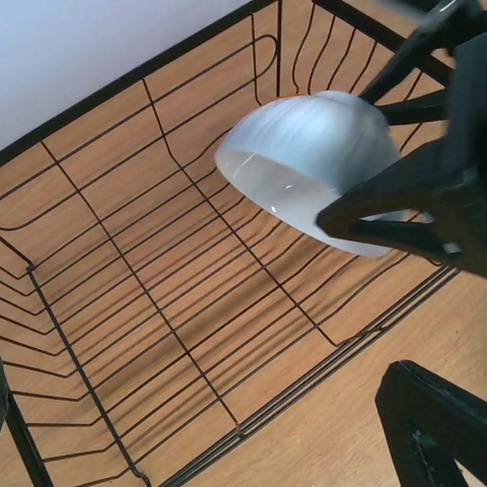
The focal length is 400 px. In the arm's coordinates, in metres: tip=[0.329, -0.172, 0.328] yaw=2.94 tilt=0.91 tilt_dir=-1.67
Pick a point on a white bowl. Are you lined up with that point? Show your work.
White bowl: pixel (310, 152)
Where the gripper would land if it went straight down: (234, 420)
Offset right in the image ≈ 0.050 m
Offset up in the image ≈ 0.112 m
Image right, in the arm's axes = (cos(yaw), sin(yaw)) = (cos(2.94), sin(2.94)) = (-0.980, 0.200)
Image up, in the arm's axes = (-sin(yaw), cos(yaw)) = (-0.200, -0.980)
Move = offset right · image right + offset up · image up = 0.050 · (-0.980, 0.200) + 0.112 · (-0.200, -0.980) = (-0.071, -0.100) m
New position = tip + move = (0.329, -0.172) + (-0.071, -0.100) = (0.258, -0.272) m
Distance to move = √((-0.071)² + (-0.100)²) = 0.123 m
Lined up (within 0.02 m)? 0.123 ≥ 0.02, so no
